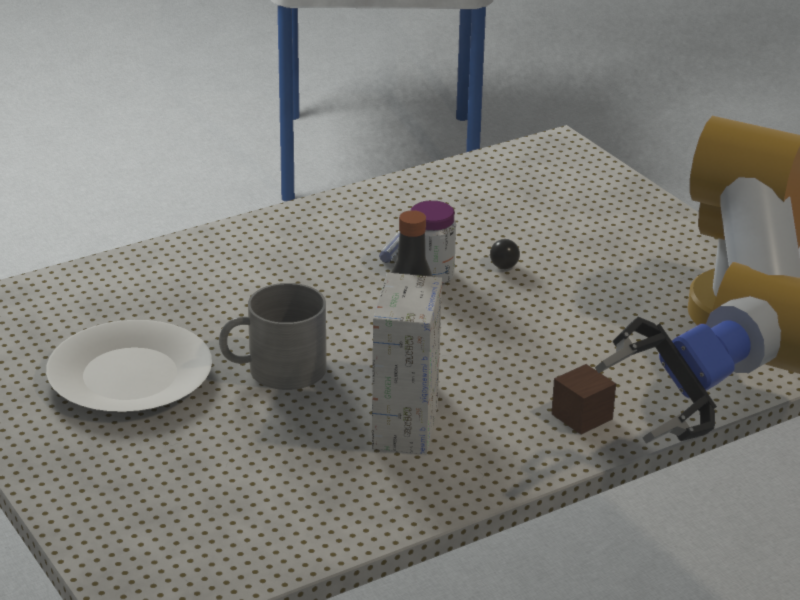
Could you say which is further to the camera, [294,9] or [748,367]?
[294,9]

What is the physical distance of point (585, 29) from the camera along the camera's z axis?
459.4 cm

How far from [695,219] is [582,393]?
540mm

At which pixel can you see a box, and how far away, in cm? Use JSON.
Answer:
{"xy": [406, 362], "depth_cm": 201.2}

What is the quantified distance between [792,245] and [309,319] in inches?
21.96

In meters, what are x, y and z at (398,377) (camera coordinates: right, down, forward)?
(-0.002, 0.085, 2.024)

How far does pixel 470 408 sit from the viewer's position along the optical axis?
7.059 ft

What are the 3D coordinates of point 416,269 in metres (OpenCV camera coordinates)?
(0.019, -0.034, 2.082)

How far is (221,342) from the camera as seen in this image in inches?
85.29

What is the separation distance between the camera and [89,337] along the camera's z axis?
2242 millimetres

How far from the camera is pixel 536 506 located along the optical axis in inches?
79.38

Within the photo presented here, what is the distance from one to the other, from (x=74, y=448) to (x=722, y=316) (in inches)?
29.04

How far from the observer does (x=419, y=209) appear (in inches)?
92.66

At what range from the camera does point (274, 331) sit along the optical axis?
2137 mm

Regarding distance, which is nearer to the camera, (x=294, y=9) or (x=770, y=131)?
(x=770, y=131)

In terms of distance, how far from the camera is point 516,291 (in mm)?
2375

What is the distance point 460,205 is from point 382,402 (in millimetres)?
586

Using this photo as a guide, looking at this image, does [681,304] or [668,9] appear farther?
[668,9]

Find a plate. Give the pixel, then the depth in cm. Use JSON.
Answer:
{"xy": [129, 365], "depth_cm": 220.9}
